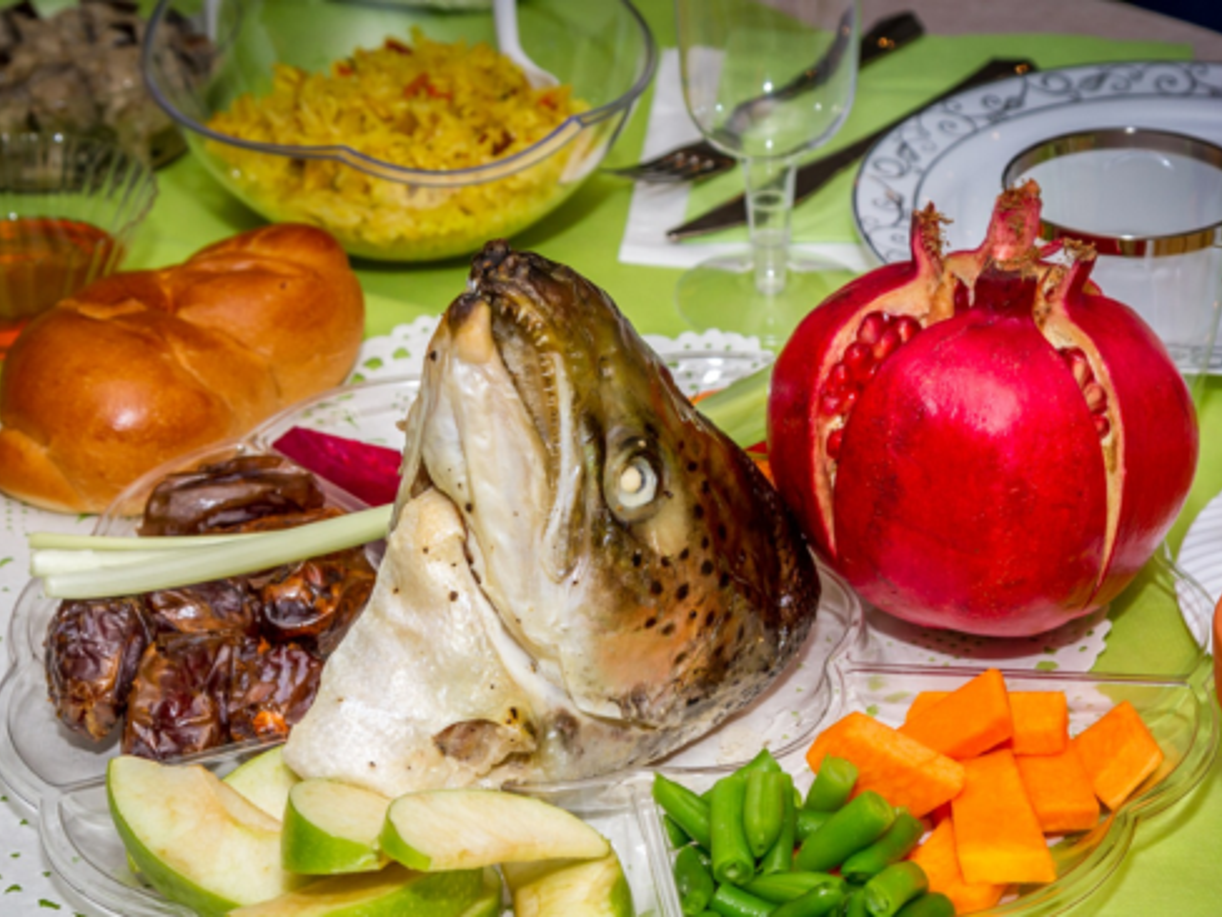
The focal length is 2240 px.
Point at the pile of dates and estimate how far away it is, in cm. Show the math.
Location: (209, 625)
Endpoints: (88, 737), (336, 509)
Apparent span = √((336 − 88)² + (737 − 509)²) = 337 px
Actual span ≈ 9.7 cm
Distance from the camera = focal length × actual span / apparent span = 2240 × 9.7 / 337 = 64.5 cm
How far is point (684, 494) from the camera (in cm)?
60.8
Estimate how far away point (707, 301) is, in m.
0.870
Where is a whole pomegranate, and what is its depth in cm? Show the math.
Location: (980, 434)
Endpoints: (795, 334), (1165, 529)
Apparent span = √((1165 − 795)² + (529 − 334)²) = 418 px
Actual span ≈ 11.9 cm
Distance from the camera = focal length × actual span / apparent span = 2240 × 11.9 / 418 = 63.8 cm
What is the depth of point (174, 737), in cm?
62.8
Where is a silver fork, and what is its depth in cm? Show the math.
Location: (719, 161)
Endpoints: (609, 174), (917, 18)
Apparent span = √((917 − 609)² + (174 − 18)²) = 345 px
Actual span ≈ 14.6 cm
Distance from the camera = focal length × actual span / apparent span = 2240 × 14.6 / 345 = 94.8 cm
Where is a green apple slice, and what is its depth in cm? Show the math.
Location: (484, 830)
Endpoints: (386, 828), (604, 838)
Apparent span = √((604 − 386)² + (838 − 828)²) = 218 px
Actual span ≈ 5.5 cm
Distance from the camera = focal length × actual span / apparent span = 2240 × 5.5 / 218 = 56.5 cm
